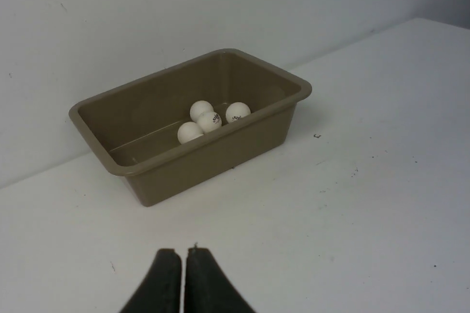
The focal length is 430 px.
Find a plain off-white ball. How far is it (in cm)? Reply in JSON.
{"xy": [189, 131], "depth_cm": 65.3}
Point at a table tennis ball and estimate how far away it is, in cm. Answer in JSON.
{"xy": [200, 107], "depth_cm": 70.5}
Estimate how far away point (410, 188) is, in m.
0.54
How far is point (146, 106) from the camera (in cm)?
70.6
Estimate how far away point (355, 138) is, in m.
0.63
